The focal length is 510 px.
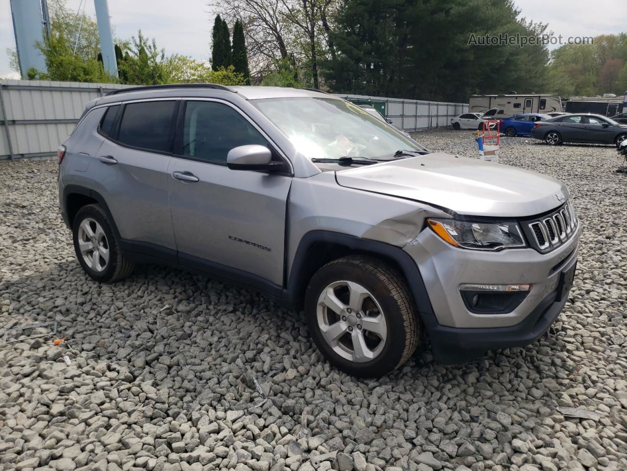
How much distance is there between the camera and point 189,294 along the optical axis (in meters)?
4.49

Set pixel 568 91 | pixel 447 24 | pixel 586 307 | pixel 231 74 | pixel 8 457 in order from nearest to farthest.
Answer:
pixel 8 457 → pixel 586 307 → pixel 231 74 → pixel 447 24 → pixel 568 91

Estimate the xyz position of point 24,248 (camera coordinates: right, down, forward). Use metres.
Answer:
(-3.41, 0.16, 5.96)

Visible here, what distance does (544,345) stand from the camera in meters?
3.61

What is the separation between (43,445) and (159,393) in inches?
26.1

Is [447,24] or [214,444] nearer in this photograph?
[214,444]

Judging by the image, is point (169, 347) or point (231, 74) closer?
point (169, 347)

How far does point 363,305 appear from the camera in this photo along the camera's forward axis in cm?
304

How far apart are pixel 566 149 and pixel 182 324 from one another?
20114mm

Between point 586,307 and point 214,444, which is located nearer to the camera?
point 214,444

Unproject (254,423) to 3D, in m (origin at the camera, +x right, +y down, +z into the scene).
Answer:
(-0.33, 1.04, 2.81)

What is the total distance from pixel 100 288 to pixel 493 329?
138 inches

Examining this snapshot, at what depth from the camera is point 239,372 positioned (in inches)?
130

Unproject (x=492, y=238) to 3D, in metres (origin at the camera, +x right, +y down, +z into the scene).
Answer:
(0.94, 0.01, 2.67)

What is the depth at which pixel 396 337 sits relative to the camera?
2.84 metres

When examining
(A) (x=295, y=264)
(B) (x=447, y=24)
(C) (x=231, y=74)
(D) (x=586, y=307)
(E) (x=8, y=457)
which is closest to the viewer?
(E) (x=8, y=457)

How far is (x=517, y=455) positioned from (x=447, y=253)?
1.07 m

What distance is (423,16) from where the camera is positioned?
34.0m

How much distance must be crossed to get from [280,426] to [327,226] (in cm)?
115

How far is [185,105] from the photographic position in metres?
3.91

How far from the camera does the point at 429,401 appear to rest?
2.99 m

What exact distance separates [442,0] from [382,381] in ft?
119

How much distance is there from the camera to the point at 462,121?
35844 mm
